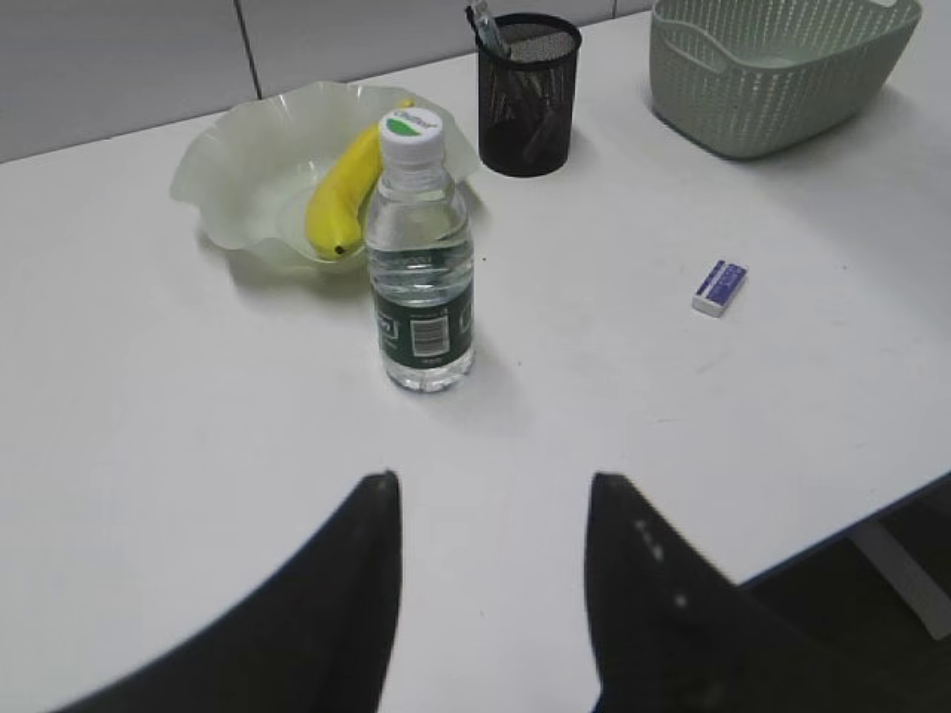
In reality, the bottle is 2.1 inches wide.
The depth at the bottle is 14.7 inches.
